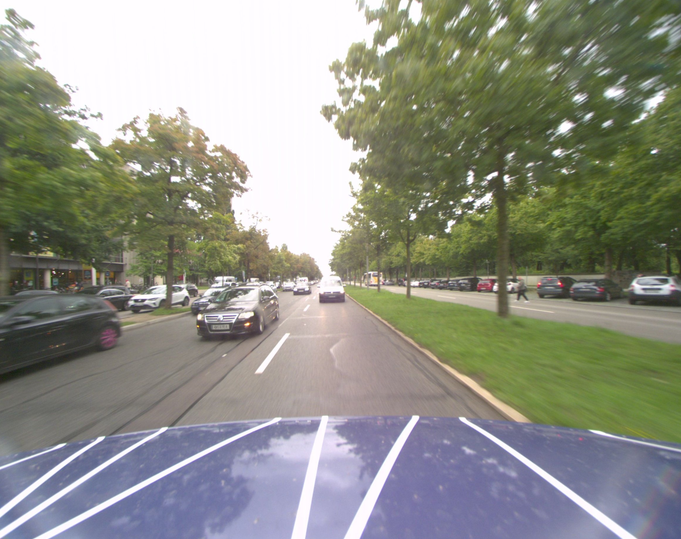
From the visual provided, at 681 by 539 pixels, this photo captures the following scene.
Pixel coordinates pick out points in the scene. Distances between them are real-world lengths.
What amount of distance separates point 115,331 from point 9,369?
7.69 feet

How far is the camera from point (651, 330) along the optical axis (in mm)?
8597

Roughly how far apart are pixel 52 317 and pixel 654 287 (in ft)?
80.8

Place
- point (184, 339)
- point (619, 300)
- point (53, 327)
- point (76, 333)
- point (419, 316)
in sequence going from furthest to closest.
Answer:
point (619, 300), point (419, 316), point (184, 339), point (76, 333), point (53, 327)

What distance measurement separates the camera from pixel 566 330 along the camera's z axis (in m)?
6.68

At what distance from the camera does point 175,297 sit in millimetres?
15909

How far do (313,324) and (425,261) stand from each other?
49730 millimetres

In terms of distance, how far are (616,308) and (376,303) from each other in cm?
1292

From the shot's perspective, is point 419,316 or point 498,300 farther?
point 419,316

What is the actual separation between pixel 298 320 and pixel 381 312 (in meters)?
3.50

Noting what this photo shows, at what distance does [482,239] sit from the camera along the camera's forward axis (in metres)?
31.7

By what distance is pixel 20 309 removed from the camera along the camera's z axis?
183 inches

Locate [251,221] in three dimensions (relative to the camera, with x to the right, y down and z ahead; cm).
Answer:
(-929, -488, 2746)

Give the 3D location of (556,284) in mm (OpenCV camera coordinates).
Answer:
(16160, 1206, 21220)

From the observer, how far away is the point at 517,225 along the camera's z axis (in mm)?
29696

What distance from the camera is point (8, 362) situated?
4.08 metres

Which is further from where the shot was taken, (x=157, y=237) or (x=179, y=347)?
(x=157, y=237)

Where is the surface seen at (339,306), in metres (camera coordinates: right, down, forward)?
(-0.12, 2.21, 15.69)

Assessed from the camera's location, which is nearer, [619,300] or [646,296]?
[646,296]

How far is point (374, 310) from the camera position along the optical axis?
1196 centimetres

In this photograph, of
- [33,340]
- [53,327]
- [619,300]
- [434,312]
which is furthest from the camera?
[619,300]

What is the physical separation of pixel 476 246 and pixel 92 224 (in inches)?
1337

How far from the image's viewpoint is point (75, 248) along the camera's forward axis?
18.8 meters
